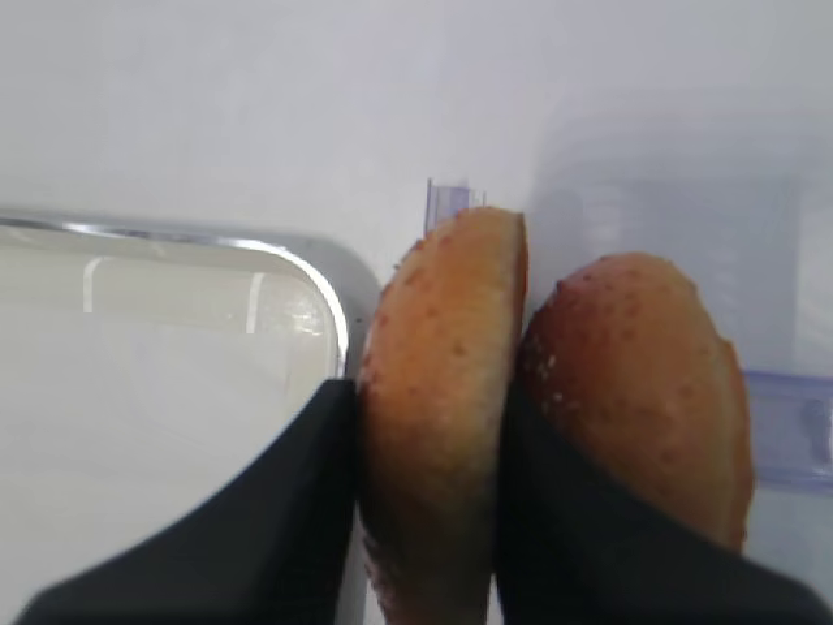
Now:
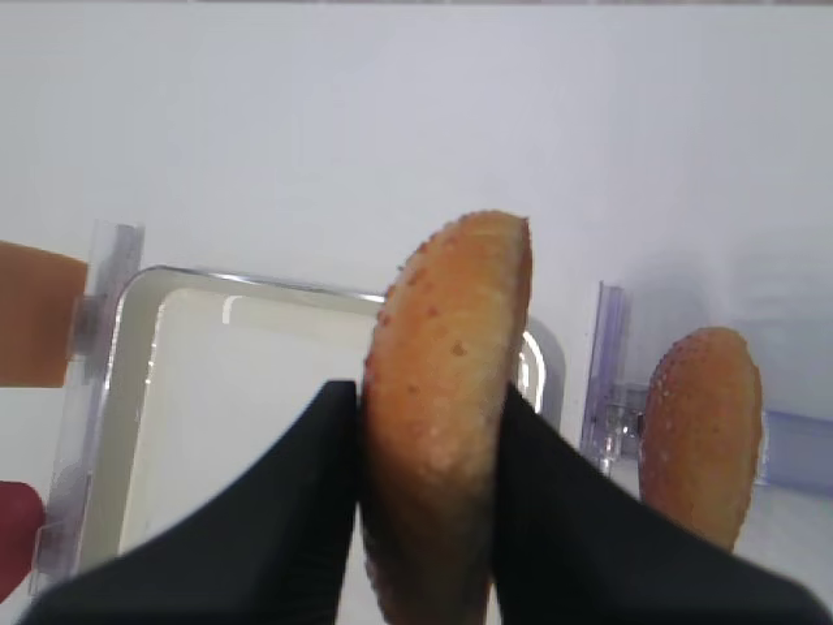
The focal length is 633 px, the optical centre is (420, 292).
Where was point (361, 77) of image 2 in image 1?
out of view
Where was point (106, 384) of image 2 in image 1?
out of view
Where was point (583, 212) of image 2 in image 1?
[403, 65]
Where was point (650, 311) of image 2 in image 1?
hidden
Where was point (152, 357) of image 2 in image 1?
out of view
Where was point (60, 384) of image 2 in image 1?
out of view
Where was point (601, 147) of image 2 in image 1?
out of view
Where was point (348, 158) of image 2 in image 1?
out of view
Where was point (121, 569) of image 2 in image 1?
on the gripper
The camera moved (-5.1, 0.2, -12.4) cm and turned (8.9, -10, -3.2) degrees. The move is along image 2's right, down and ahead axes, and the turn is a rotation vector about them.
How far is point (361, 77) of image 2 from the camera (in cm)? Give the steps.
Same point in image 1: out of view, so can't triangulate
Depth by eye ≈ 37.7 cm
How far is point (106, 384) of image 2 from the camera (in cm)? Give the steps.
Same point in image 1: out of view, so can't triangulate
Depth by eye ≈ 38.2 cm
